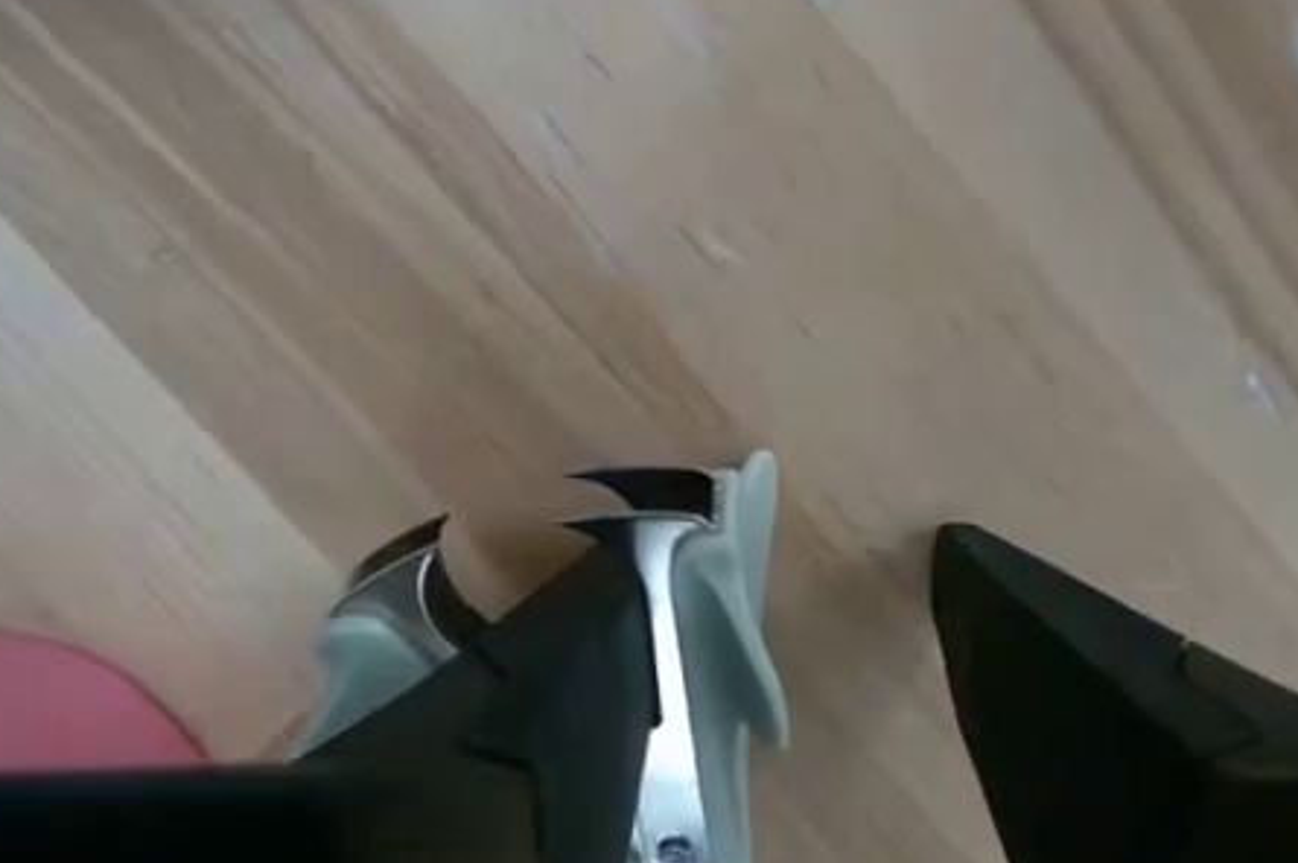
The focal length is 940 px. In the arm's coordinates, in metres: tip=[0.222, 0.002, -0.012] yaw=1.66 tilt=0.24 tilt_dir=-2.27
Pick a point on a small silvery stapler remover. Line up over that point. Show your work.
Small silvery stapler remover: at (727, 599)
Going straight down, the gripper lands at: (813, 548)
Error right in the picture: about -0.008 m
Error up in the picture: about -0.001 m
Picture right, in the arm's axes = (cos(yaw), sin(yaw)) = (cos(1.66), sin(1.66)) = (-0.089, 0.996)
Picture up, in the arm's axes = (-sin(yaw), cos(yaw)) = (-0.996, -0.089)
Move = error right * picture right + error up * picture up = -0.008 * (-0.089, 0.996) + (-0.001) * (-0.996, -0.089) = (0.002, -0.008) m
Goal = tip + move = (0.222, 0.002) + (0.002, -0.008) = (0.224, -0.006) m
Length of the move = sqrt(0.002^2 + (-0.008)^2) = 0.008 m
Lined up already (within 0.02 m)? 0.008 < 0.02, so yes
